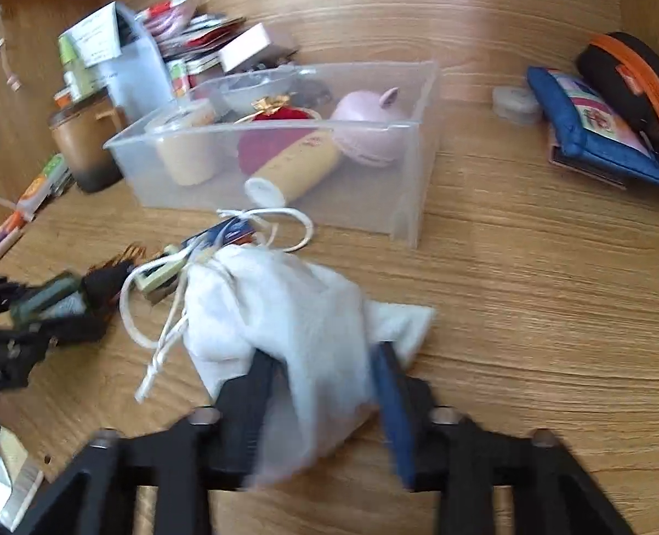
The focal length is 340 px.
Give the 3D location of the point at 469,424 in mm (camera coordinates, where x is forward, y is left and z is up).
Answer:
(74, -36, -40)

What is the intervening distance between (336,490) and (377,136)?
160 mm

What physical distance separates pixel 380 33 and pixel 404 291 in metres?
0.352

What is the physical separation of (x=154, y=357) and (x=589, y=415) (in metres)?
0.222

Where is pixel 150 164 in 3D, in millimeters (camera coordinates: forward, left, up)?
(236, 143, 83)

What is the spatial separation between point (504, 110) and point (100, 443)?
42.7cm

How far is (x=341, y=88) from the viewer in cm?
29.5

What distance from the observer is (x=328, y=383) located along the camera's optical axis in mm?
105

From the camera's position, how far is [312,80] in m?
0.297

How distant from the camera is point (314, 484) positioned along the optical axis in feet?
0.370

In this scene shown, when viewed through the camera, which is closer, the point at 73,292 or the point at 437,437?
the point at 437,437

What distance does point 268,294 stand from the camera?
0.113m

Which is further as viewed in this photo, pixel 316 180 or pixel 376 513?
pixel 316 180

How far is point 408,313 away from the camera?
134mm

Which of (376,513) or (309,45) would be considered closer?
(376,513)

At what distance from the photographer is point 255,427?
0.074 metres

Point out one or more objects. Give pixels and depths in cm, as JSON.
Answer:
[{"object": "bag", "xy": [294, 300], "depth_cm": 11.2}, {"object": "bottle", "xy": [50, 297], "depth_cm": 15.2}, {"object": "bin", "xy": [415, 179], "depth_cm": 16.9}]

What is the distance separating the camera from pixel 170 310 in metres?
0.182
